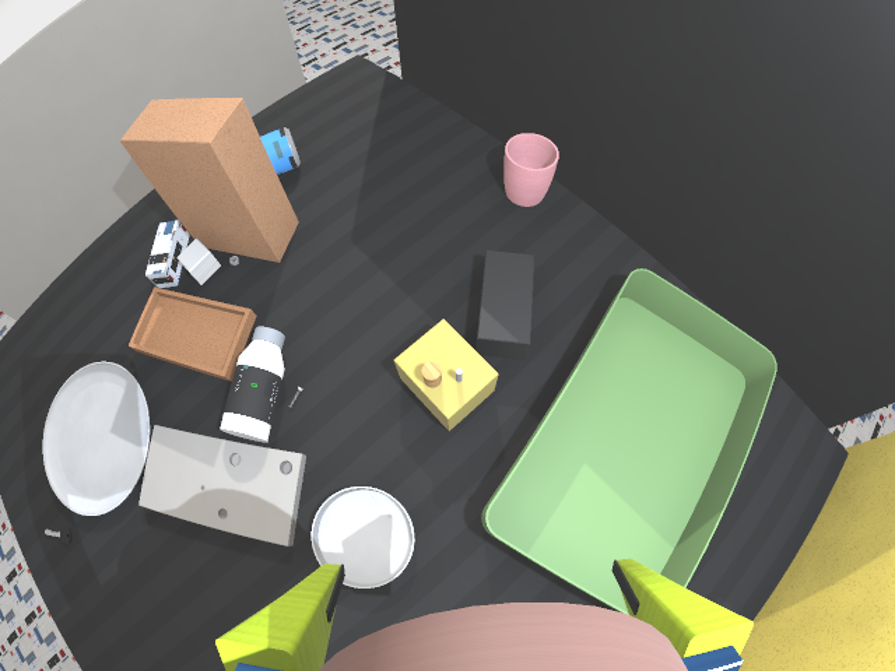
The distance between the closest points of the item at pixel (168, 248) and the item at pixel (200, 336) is 0.007m.
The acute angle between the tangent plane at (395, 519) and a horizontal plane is 0°.
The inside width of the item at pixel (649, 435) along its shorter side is 0.169m.
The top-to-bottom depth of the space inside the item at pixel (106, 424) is 0.010m.
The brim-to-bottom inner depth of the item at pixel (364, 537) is 0.014m.
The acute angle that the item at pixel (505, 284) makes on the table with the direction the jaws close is 83°.
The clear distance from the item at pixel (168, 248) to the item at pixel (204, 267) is 0.011m.
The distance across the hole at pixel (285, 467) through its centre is 0.013m.
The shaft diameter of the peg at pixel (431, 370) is 0.015m.
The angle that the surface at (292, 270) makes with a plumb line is 90°.
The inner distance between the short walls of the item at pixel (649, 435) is 0.267m.
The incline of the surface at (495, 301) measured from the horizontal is 0°.
